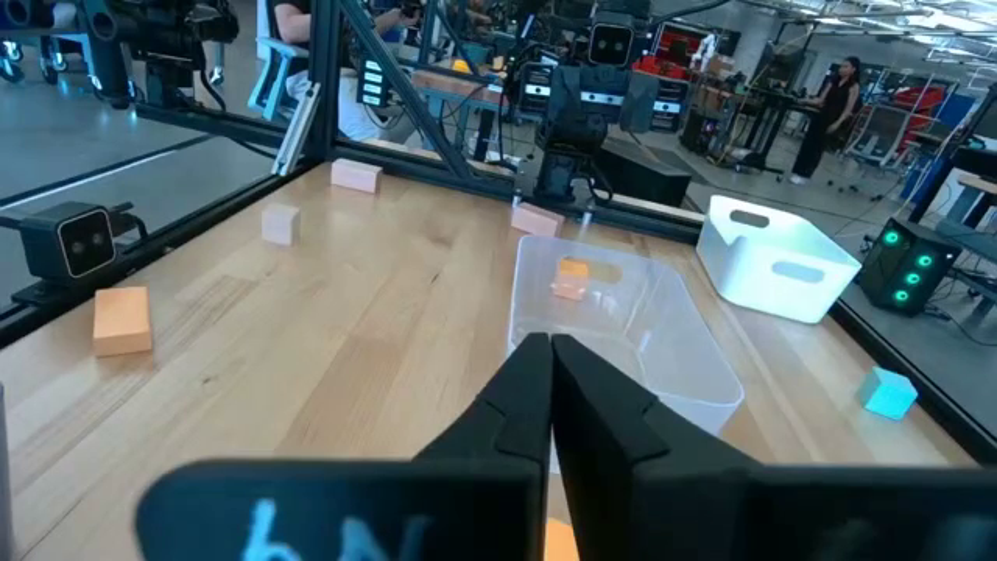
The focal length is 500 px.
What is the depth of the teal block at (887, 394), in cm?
45.5
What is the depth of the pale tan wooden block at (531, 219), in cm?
67.3
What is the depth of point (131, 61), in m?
0.705
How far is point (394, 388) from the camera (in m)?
0.350
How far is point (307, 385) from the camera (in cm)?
33.5
